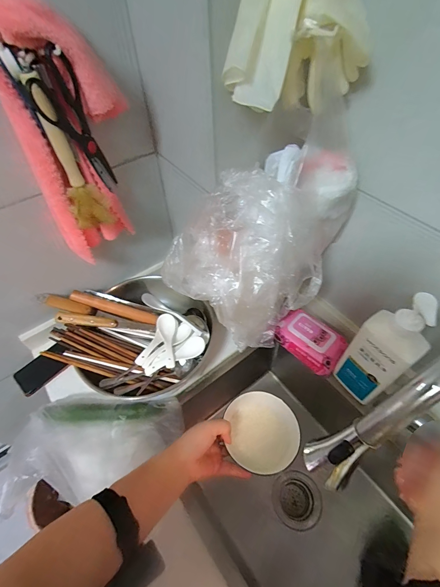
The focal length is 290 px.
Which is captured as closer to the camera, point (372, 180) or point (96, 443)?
point (372, 180)

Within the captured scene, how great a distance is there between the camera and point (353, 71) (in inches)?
15.04

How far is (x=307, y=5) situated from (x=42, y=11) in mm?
282

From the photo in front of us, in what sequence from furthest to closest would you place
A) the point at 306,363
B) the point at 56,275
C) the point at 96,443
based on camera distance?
the point at 56,275, the point at 306,363, the point at 96,443

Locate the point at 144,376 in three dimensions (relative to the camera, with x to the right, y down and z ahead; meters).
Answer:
(-0.155, 0.172, 0.604)

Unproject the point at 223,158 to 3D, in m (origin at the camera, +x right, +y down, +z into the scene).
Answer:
(0.006, -0.204, 0.441)

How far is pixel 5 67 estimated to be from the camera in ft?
1.117

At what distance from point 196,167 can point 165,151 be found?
0.075 m

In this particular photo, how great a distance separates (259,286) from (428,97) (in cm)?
33.0

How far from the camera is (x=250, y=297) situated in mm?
414

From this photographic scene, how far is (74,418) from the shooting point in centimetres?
57.1

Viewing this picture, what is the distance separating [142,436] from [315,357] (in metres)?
0.378

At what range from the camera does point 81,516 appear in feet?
1.139

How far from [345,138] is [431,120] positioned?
11.0cm

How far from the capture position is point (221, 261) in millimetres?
418

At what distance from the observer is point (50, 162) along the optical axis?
1.482 ft

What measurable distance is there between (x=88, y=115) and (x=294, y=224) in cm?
33.5

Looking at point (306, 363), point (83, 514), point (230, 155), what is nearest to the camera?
point (83, 514)

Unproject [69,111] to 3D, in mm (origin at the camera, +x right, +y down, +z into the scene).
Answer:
(-206, -247, 400)

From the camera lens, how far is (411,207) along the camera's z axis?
45.4 centimetres

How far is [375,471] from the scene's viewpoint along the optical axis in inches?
26.93

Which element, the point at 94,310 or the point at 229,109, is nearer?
the point at 229,109

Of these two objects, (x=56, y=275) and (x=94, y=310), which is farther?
(x=56, y=275)
